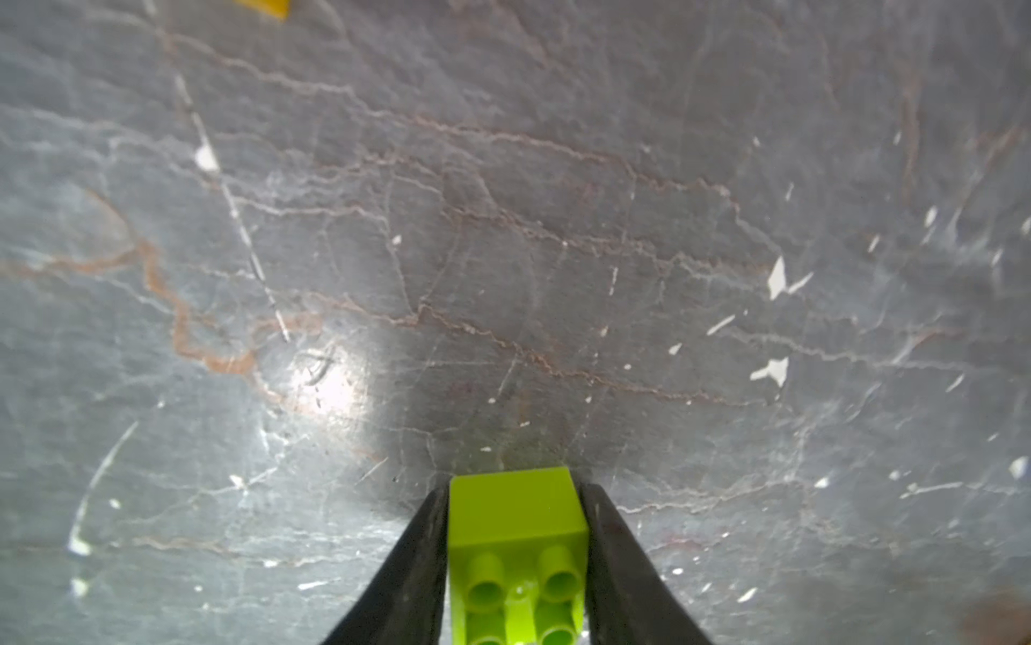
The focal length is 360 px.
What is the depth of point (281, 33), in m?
0.063
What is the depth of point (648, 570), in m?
0.066
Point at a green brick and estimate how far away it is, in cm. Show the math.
Position in the image: (517, 525)
Edges: (448, 556), (586, 556)
Apparent size = 586 − 448 = 138 px
Actual size ≈ 3.0 cm
Depth = focal length × actual size ÷ apparent size = 360 × 3.0 ÷ 138 = 7.8 cm
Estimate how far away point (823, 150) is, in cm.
8.2
